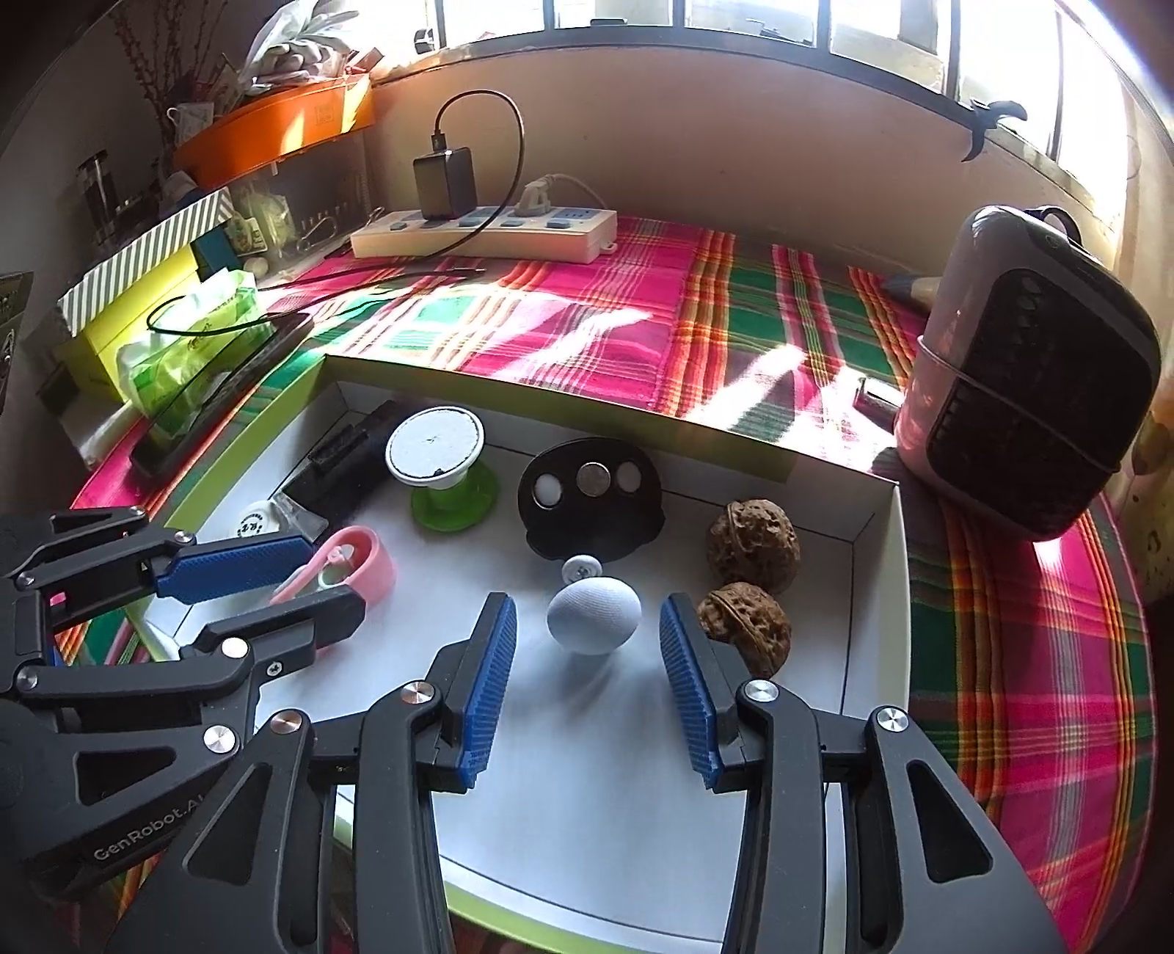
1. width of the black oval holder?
Close to 45 mm.
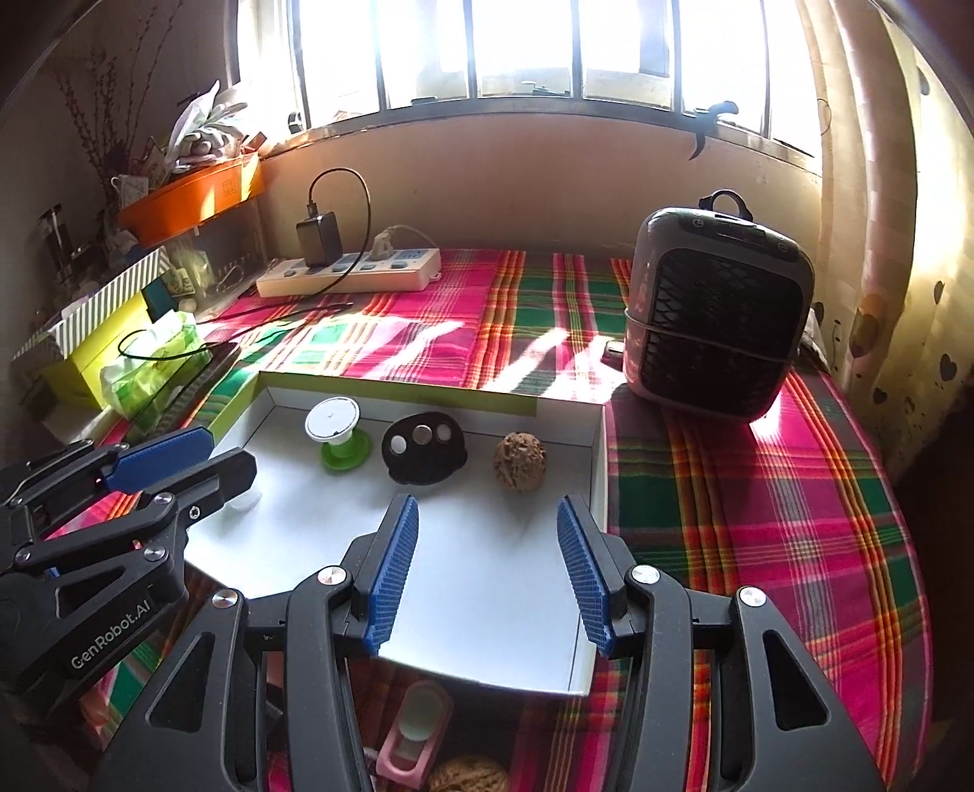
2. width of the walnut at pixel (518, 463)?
Close to 27 mm.
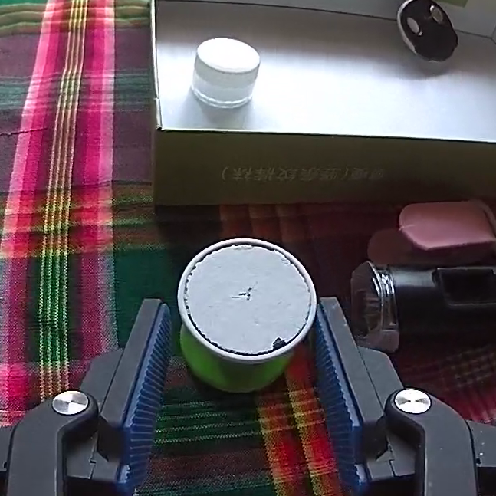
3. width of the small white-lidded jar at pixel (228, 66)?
Close to 25 mm.
